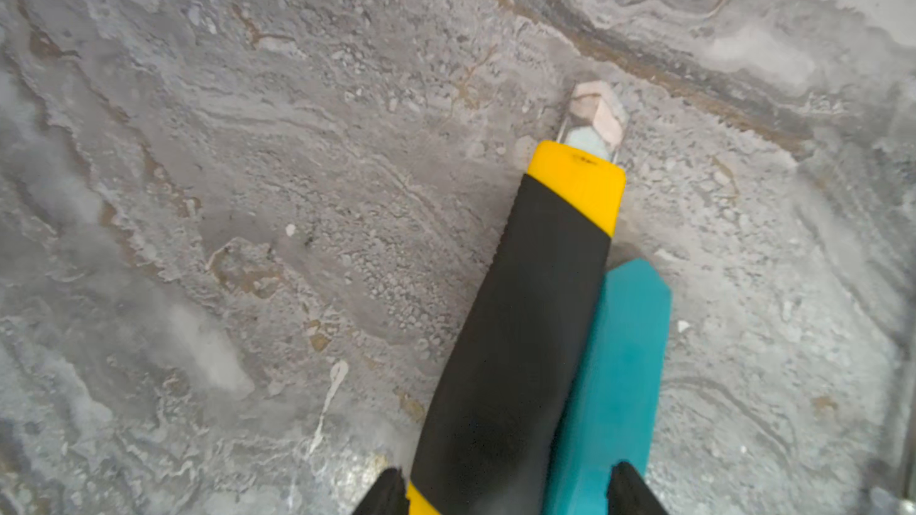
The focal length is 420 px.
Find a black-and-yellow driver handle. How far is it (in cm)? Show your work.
Location: (478, 479)
Endpoints: (445, 367), (566, 399)
Size in the image = sqrt((566 - 445)**2 + (399 - 367)**2) = 125 px
Physical size ~ 3.5 cm
Depth = focal length * physical size / size in the image = 420 * 3.5 / 125 = 11.8 cm
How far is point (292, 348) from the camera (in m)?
0.13
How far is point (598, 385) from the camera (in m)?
0.12
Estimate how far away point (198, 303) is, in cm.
12.9
